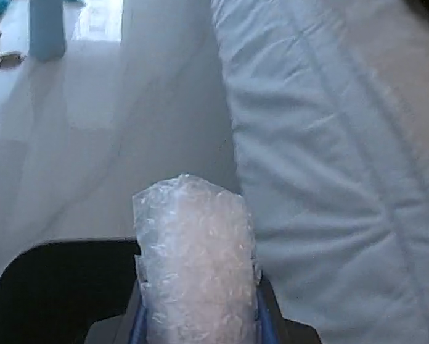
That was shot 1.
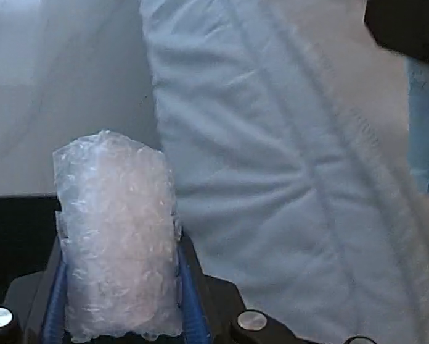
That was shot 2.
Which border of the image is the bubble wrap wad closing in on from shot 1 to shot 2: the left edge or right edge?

Left edge.

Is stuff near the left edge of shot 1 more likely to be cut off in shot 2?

Yes.

